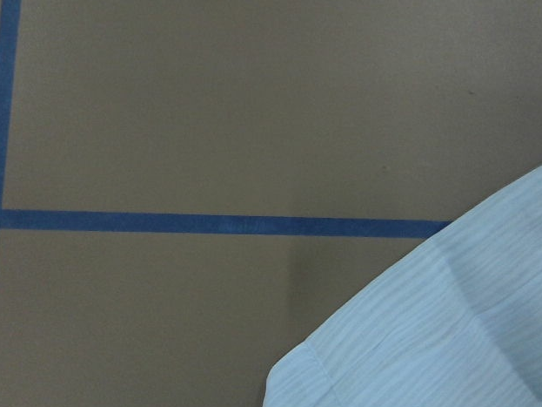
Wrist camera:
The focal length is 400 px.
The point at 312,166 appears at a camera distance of 22.1 cm.
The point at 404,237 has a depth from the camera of 22.1 cm.
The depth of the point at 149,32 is 22.2 cm.
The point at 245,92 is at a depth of 22.3 cm.
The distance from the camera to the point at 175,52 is 22.2 cm.
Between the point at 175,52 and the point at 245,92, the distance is 4.4 cm.
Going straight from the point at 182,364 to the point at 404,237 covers 13.5 cm.
